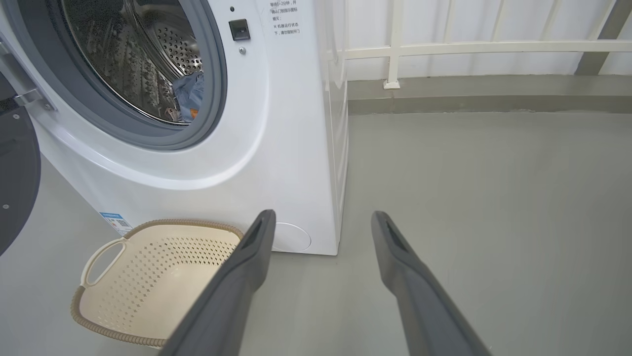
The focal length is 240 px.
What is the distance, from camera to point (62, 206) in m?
0.81

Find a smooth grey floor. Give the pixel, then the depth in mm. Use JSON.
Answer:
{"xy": [493, 207], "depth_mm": 592}

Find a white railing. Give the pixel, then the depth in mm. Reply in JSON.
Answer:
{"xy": [444, 48], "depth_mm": 930}

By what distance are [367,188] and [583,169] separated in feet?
2.00

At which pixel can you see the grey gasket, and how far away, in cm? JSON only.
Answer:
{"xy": [218, 83], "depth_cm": 32.0}

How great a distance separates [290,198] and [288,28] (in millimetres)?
254

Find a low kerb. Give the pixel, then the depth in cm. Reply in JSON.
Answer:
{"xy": [469, 104], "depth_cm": 97.5}

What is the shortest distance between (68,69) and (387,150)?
79.9cm

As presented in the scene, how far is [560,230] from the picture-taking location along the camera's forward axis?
0.52 meters

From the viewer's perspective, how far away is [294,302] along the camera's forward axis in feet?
1.53

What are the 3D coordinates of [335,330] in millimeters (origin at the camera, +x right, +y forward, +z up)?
(33, 421, -263)

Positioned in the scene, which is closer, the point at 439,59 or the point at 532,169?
the point at 532,169

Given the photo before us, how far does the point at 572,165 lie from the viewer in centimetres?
67.2

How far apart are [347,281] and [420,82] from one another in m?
0.97

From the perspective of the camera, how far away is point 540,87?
0.95m

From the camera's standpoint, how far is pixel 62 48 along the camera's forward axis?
356mm

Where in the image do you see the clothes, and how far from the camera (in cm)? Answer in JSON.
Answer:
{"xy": [189, 94], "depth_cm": 50.9}

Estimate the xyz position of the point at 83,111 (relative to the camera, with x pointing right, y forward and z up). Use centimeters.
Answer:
(-38.3, 38.3, 11.2)

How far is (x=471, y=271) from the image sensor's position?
1.550 ft

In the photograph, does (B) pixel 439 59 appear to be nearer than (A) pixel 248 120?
No

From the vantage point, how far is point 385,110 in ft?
3.41

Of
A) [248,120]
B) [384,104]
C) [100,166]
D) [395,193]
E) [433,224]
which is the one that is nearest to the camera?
[248,120]
